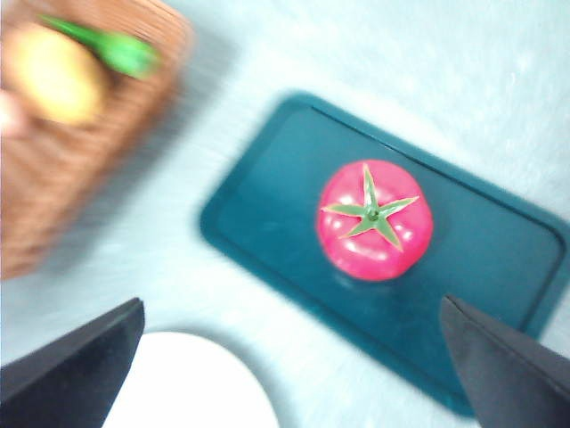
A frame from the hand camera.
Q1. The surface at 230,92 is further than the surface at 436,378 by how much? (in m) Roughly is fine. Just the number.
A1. 0.10

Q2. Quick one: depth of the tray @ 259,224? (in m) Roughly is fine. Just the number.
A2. 0.33

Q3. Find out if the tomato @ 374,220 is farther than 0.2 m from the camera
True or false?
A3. true

